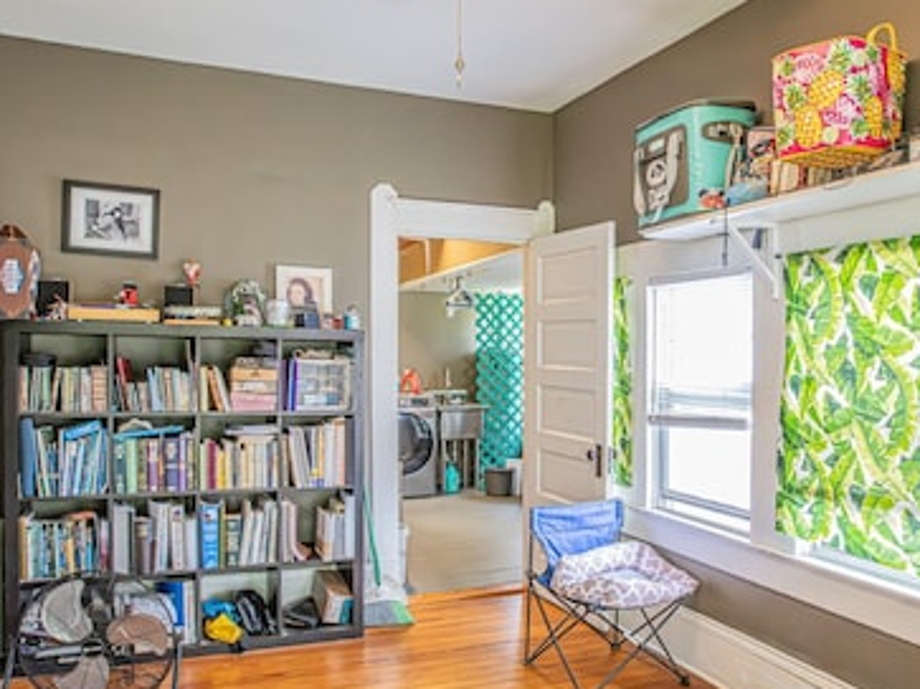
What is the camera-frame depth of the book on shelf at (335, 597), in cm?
398.9
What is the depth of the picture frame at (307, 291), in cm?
429.7
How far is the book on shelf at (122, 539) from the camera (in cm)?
366.8
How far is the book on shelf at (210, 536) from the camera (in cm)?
379.9
